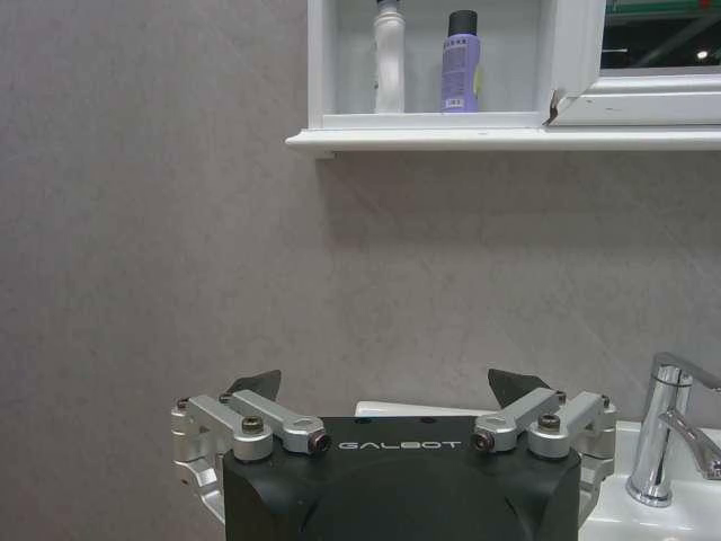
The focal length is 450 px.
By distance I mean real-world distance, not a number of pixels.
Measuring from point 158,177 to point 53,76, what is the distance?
233 millimetres

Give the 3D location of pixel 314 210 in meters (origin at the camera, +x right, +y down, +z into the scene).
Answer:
(-0.071, -0.099, 0.649)

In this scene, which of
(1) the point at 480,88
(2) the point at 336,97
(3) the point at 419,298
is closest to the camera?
(1) the point at 480,88

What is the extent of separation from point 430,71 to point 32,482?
1002 mm

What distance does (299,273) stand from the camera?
0.669 meters

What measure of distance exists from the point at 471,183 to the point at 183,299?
1.574 feet

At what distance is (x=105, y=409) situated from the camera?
0.768 m

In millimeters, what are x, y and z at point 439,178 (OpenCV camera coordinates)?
(106, -138, 613)

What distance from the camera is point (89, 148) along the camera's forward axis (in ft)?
2.278

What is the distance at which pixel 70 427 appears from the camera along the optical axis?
0.786 meters

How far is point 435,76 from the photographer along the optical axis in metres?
0.596

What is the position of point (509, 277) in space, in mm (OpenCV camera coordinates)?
(205, 0, 619)

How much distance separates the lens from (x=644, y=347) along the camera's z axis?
1.988ft

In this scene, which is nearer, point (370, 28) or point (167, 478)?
point (370, 28)

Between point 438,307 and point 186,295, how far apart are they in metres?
0.399

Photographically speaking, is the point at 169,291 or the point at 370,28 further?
the point at 169,291

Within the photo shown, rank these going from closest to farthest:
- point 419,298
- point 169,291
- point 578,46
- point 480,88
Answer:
1. point 578,46
2. point 480,88
3. point 419,298
4. point 169,291

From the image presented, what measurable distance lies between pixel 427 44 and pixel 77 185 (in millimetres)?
587

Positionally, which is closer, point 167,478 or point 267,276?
point 267,276

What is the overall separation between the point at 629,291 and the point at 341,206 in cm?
41.4

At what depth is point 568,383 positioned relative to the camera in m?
0.631

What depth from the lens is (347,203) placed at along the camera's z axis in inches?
25.16

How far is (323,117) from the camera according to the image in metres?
0.534
